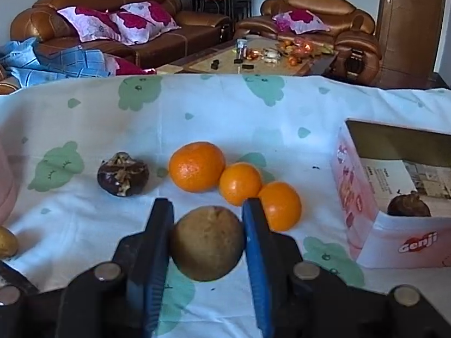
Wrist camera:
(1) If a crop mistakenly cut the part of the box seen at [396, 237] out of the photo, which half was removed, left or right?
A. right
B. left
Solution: A
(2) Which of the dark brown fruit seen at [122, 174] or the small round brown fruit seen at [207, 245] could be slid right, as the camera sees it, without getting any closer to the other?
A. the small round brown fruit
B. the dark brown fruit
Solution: A
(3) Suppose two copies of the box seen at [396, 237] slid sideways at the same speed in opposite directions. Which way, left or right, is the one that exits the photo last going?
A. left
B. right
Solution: A
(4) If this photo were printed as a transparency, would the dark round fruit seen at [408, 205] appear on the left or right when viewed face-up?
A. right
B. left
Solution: A
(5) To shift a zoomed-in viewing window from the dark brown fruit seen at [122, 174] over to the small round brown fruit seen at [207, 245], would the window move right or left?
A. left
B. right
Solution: B
